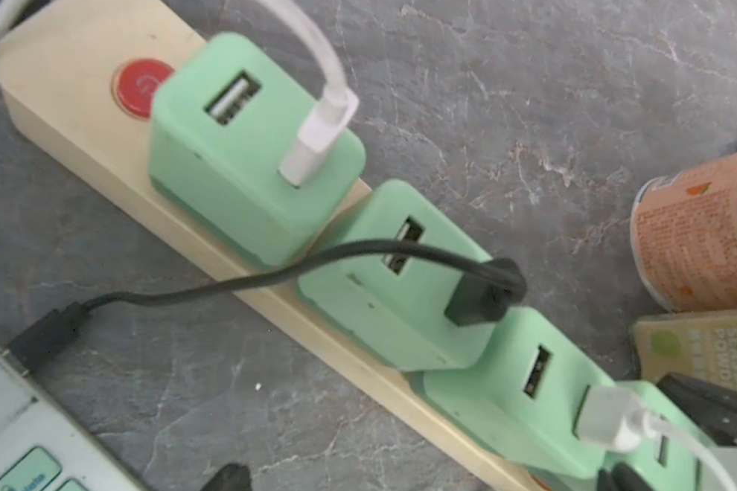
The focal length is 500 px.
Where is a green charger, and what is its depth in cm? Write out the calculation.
Position in the image: (231, 109)
Opposite edges: (163, 83), (330, 216)
Size in the image = √((330 - 163)² + (216 - 83)²) = 213 px
Actual size ≈ 4.1 cm
Depth = focal length · actual size / size in the image = 500 · 4.1 / 213 = 9.6 cm
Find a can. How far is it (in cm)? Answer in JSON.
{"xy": [732, 224], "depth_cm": 21.9}
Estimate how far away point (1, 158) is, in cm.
14.3
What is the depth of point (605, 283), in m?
0.249
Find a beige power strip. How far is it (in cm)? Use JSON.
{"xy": [107, 22], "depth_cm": 13.5}
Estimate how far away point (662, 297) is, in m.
0.258
